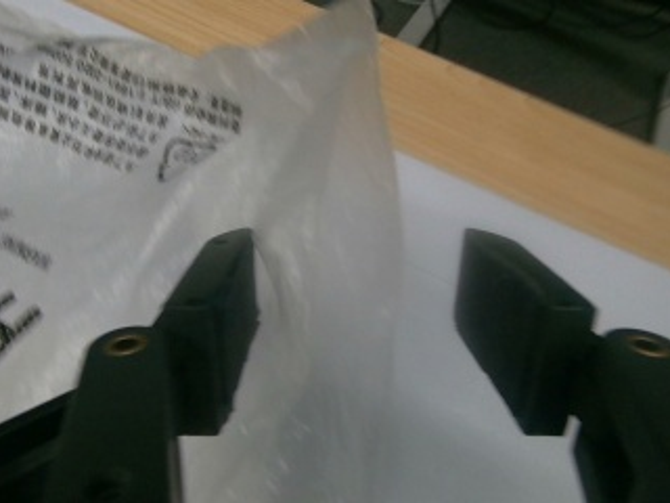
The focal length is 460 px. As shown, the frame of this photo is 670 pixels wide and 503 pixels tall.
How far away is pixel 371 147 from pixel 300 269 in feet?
0.21

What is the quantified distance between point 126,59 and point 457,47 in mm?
1271

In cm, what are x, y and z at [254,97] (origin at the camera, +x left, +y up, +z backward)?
(3.5, 6.6, -19.3)

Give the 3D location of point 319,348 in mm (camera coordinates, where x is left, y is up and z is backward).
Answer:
(5, -32, -152)

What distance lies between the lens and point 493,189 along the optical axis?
0.666ft

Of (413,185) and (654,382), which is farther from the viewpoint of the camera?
(413,185)

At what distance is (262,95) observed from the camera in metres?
0.19

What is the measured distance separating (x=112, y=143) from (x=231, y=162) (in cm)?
4.8

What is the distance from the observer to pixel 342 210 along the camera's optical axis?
17.3 centimetres

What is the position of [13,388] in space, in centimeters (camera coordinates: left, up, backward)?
(9.9, -4.2, -13.6)

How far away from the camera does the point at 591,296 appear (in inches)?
6.64

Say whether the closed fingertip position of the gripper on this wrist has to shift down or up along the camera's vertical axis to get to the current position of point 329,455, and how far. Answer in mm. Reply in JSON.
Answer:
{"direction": "down", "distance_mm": 54}

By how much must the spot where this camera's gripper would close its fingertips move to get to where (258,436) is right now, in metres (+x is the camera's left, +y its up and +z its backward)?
(0.029, -0.050, -0.024)

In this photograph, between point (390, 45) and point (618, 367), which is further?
point (390, 45)

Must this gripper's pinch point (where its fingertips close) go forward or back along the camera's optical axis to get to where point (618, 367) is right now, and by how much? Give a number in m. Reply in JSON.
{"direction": "back", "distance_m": 0.045}

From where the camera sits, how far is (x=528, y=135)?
0.741ft

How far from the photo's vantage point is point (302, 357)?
150 millimetres

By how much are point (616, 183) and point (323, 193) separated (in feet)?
0.46

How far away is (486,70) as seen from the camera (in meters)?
1.25

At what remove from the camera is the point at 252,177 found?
0.18 metres

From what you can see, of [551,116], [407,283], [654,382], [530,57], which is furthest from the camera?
[530,57]

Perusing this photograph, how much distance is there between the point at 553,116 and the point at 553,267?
103 millimetres

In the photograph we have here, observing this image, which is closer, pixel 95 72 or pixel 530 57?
pixel 95 72

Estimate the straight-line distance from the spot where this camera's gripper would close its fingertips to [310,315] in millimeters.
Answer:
48

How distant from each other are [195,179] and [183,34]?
108mm

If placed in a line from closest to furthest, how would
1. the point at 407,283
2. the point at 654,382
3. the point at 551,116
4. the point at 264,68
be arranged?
the point at 654,382 → the point at 407,283 → the point at 264,68 → the point at 551,116

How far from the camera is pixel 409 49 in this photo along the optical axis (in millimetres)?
249
